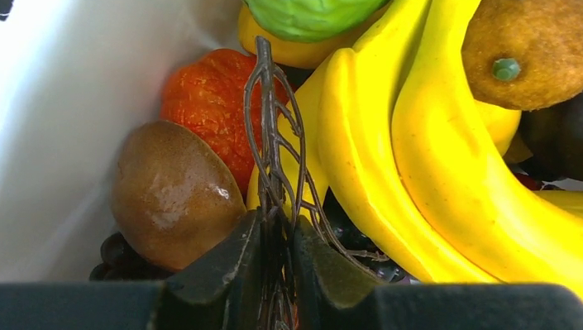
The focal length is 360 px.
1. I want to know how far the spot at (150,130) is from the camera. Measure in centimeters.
roughly 14.8 cm
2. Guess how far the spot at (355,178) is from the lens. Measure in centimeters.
roughly 10.9 cm
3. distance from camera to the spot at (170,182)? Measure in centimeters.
roughly 14.5 cm
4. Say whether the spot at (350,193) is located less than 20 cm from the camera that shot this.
yes
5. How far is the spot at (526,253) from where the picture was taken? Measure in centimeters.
roughly 9.5 cm
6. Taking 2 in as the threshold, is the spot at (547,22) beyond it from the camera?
yes
